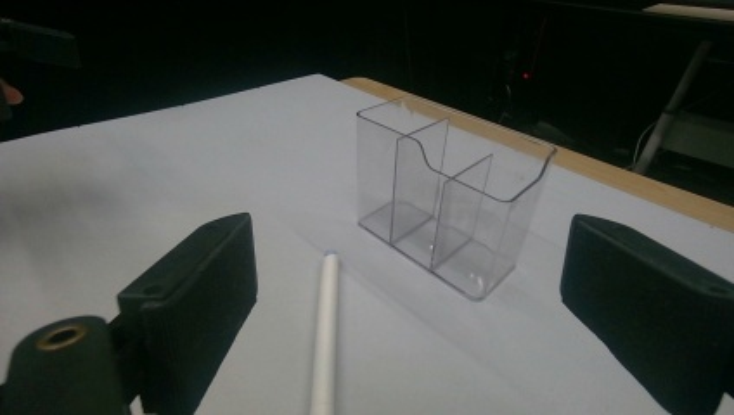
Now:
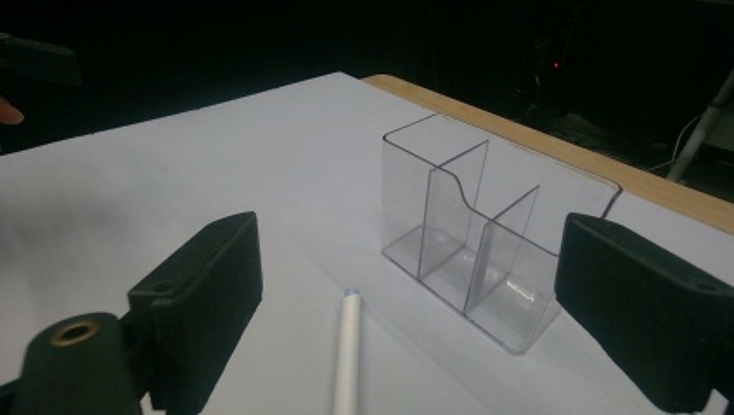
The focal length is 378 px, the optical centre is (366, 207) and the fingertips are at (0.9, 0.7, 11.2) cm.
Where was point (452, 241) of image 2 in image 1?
[420, 212]
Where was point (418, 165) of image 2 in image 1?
[387, 134]
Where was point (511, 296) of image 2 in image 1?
[473, 255]
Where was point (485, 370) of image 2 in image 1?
[449, 315]
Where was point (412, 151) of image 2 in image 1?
[383, 123]
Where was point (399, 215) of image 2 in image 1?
[372, 189]
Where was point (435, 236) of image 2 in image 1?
[404, 207]
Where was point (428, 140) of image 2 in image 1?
[397, 116]
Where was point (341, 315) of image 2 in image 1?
[321, 273]
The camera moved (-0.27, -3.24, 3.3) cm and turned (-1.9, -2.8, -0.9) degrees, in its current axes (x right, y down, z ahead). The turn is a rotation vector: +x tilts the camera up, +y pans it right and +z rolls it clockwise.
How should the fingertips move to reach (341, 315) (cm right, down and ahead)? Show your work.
In image 1: (321, 273)
Lens distortion: small
Corrected for the turn = (321, 273) rotated by (1.9, 2.8, 0.9) degrees = (339, 259)
Parallax in y = 259 − 315 = -56 px
Pixels from centre = 259 − 207 = 52 px
Depth = (focal length × move down − pixels from centre × move ahead) ÷ parallax = (378 × (-3.24) − 52 × 3.3) ÷ (-56) = (-1224.72 − 171.6) ÷ (-56) = -1396.32 ÷ (-56) = 24.9 cm
Right of the camera = (x − centre x) × depth ÷ focal length = (341 − 366) × 24.9 ÷ 378 = -1.6 cm
Down from the camera = (y − centre y) × depth ÷ focal length = (315 − 207) × 24.9 ÷ 378 = 7.1 cm
From the fingertips = (right, down, depth) − fingertips = (-1.6, 7.1, 24.9) − (0.9, 0.7, 11.2) = (-2.5, 6.4, 13.7) cm
If I closed now, would that point be between the fingertips? no
